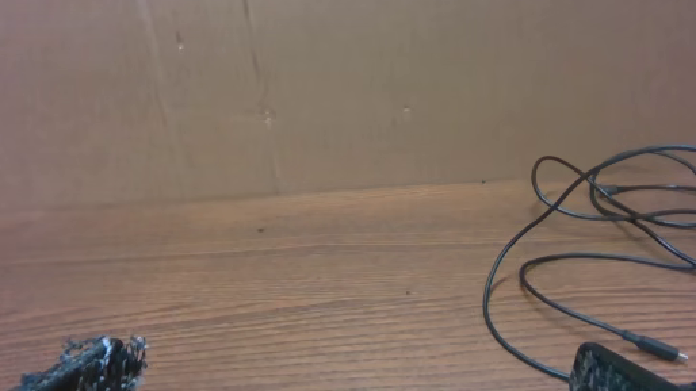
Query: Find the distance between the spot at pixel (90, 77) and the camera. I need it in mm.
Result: 621
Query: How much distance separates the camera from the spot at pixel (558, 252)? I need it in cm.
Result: 44.3
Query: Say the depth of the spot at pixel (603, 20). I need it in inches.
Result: 20.8
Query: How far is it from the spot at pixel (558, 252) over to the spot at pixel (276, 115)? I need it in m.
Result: 0.397
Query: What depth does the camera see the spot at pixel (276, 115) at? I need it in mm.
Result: 616
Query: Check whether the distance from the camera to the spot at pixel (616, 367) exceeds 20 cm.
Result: Nope
